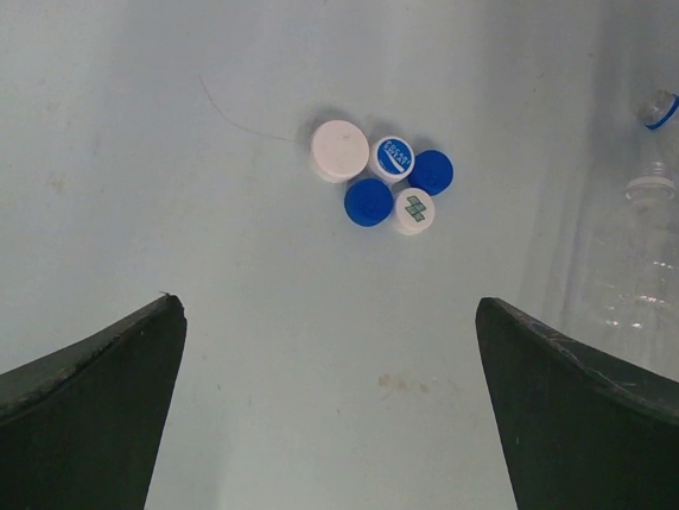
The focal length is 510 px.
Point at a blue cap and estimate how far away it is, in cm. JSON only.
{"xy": [429, 180], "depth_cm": 34.5}
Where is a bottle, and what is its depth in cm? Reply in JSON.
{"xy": [628, 300], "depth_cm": 38.9}
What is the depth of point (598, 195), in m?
0.397
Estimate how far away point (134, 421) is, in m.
0.115
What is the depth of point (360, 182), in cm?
33.1
